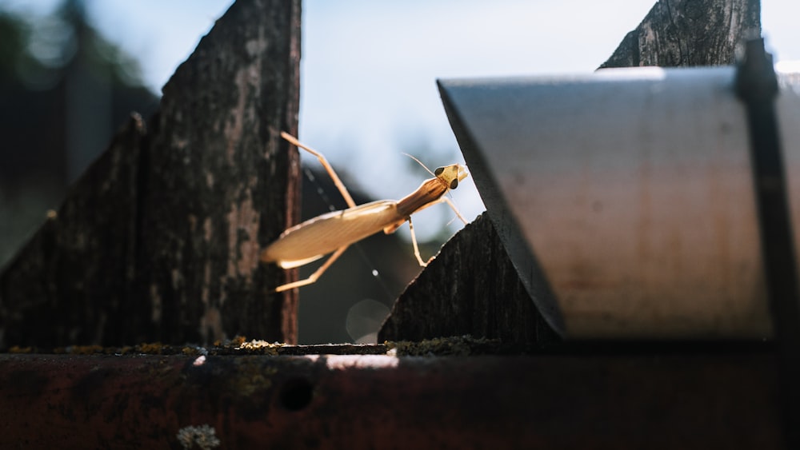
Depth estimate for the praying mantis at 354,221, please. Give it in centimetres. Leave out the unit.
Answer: 27.9
